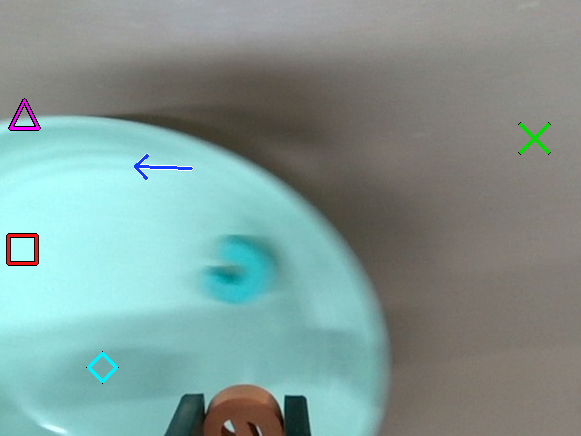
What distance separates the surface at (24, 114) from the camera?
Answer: 6.3 inches.
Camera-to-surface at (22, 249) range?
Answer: 6.6 inches.
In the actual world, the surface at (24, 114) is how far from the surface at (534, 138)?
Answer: 7.0 inches.
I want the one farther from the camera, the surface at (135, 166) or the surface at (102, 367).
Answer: The surface at (102, 367).
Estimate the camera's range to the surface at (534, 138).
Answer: 6.9 inches.
